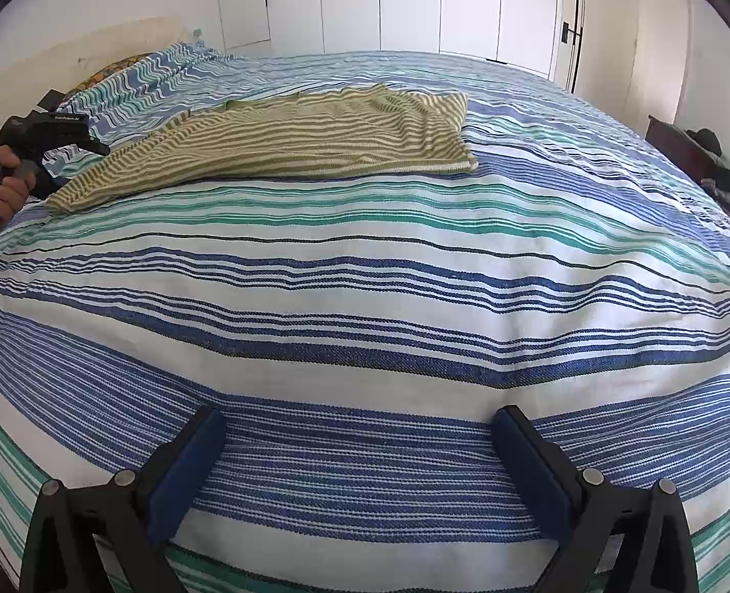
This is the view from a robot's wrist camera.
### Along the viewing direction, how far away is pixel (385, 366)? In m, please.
Pixel (385, 366) sits about 0.095 m away.

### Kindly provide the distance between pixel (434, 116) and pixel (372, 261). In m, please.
Just about 0.210 m.

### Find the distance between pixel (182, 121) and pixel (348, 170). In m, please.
They're about 0.383 m apart.

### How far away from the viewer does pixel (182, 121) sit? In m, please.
0.371 m.

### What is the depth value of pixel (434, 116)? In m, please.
Somewhere near 0.252 m.

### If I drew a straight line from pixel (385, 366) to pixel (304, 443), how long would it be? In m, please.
About 0.034 m apart.

